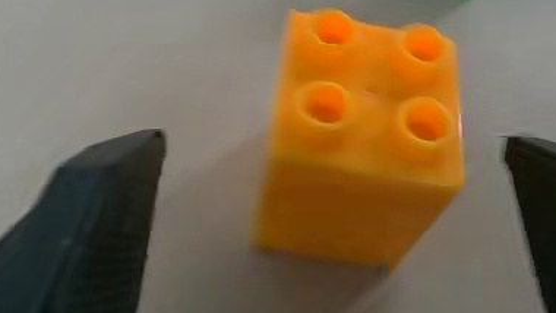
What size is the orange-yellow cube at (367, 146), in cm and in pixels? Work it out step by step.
Physical size ≈ 4.8 cm
Endpoints: (350, 262), (386, 28)
Size in pixels = √((386 − 350)² + (262 − 28)²) = 237 px
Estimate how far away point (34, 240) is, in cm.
6.4
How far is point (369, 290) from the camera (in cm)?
11.7
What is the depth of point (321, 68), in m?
0.102
